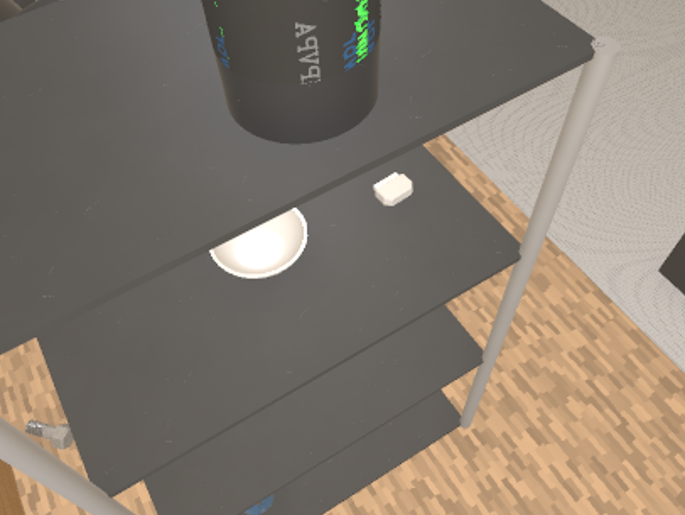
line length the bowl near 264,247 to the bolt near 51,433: 21 inches
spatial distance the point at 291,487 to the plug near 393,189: 19 inches
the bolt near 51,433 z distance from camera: 34 inches
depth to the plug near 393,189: 22 inches
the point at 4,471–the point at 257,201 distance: 39 inches
